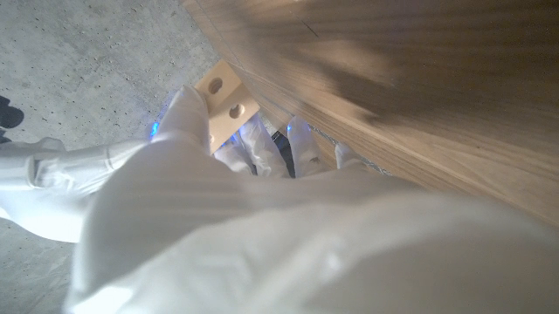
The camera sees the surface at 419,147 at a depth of 17.3 centimetres.
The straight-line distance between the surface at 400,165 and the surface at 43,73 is 86.0 centimetres.
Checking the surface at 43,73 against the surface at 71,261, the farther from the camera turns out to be the surface at 71,261.
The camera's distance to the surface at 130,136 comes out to 70.6 centimetres.
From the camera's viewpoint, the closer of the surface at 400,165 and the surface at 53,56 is the surface at 400,165.
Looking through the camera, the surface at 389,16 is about 11.1 centimetres away.
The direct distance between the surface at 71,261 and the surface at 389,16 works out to 123.6 centimetres.
